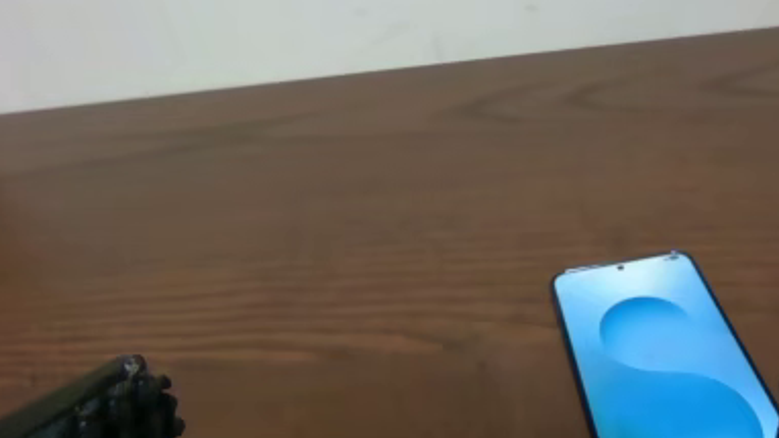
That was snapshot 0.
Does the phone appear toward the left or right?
right
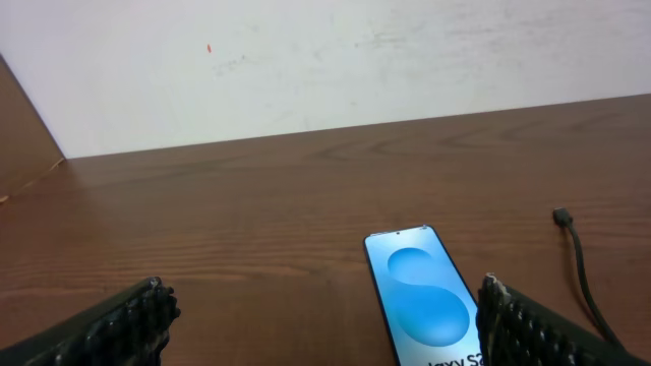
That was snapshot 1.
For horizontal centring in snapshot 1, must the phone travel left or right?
left
